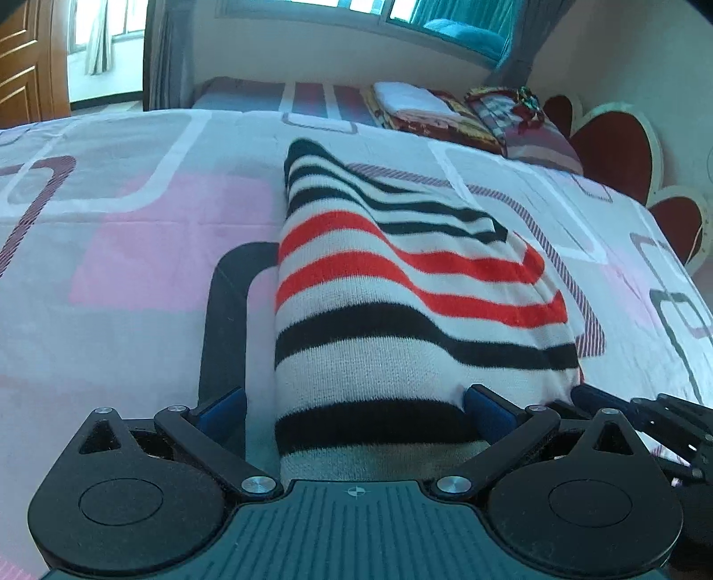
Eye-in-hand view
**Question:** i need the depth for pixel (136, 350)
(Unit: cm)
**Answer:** 15.5

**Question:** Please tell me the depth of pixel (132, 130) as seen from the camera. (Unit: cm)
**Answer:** 30.9

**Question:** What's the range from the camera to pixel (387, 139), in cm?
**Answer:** 41.7

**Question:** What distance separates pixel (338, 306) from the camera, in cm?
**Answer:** 14.4

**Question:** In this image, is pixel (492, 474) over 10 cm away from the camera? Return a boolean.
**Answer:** false

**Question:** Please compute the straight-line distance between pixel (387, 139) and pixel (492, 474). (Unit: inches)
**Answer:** 17.5

